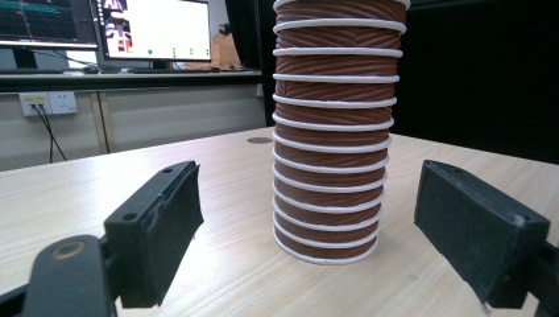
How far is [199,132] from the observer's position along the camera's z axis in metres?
1.608

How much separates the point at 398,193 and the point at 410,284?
149 mm

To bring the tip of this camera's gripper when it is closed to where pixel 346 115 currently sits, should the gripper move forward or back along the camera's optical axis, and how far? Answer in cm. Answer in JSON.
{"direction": "forward", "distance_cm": 6.1}

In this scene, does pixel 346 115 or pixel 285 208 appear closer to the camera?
pixel 346 115

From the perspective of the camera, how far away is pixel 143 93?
1.365m

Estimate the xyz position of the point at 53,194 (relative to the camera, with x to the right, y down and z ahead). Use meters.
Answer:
(-0.249, 0.039, 0.312)

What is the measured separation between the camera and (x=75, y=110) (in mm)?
1188

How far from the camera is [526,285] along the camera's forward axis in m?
0.065

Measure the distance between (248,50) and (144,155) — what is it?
1.415 metres

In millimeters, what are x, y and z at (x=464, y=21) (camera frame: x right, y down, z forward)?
(450, -333, 691)

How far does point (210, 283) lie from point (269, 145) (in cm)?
33.6

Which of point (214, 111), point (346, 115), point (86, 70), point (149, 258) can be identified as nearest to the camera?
point (149, 258)

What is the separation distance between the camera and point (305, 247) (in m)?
0.208

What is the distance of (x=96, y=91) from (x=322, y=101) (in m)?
1.372

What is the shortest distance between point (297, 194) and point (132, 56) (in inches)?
66.83

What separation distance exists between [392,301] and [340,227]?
2.09 inches

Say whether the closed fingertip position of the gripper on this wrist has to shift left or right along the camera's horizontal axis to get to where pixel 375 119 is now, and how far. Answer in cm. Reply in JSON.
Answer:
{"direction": "right", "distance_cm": 5.1}

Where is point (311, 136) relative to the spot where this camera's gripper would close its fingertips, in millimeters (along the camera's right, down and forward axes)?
(11, -22, 70)

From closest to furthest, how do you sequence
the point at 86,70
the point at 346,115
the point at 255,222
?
the point at 346,115, the point at 255,222, the point at 86,70

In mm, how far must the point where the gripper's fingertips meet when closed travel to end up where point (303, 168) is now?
75

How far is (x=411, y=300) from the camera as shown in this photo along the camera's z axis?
175 millimetres

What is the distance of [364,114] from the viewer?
177 mm

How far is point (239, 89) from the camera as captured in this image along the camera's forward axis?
1.706m

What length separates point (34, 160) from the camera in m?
1.157

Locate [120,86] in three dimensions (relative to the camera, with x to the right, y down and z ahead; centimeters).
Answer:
(-64.0, -29.1, 114.3)

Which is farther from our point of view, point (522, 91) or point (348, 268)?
point (522, 91)

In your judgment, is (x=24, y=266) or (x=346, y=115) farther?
(x=24, y=266)
